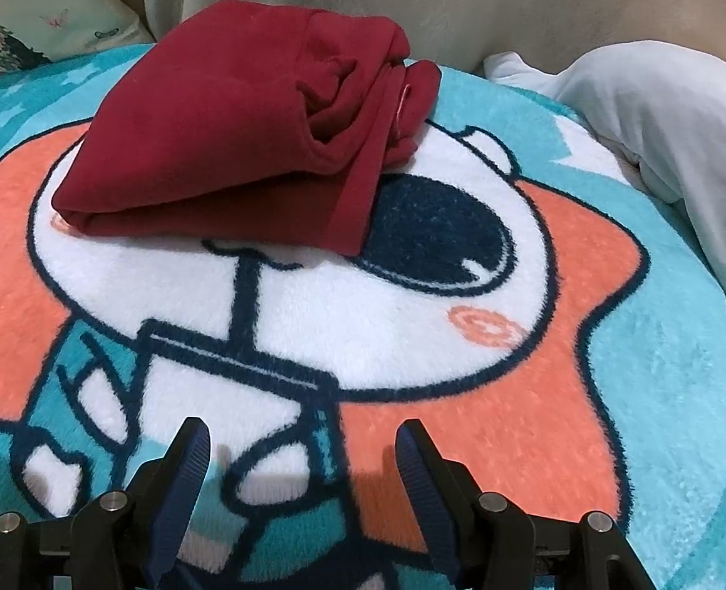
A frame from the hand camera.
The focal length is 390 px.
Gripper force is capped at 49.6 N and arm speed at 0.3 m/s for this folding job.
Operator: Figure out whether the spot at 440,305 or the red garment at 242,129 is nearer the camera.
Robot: The red garment at 242,129.
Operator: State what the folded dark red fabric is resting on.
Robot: A blanket with a cartoon character
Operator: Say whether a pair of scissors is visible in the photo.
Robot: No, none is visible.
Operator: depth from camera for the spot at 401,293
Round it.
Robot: Roughly 19 cm.
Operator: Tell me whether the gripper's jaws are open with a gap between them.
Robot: Yes, the two black jaws are apart with a gap between them.
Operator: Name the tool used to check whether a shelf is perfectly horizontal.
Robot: A spirit level
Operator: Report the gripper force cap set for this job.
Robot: 49.6 N
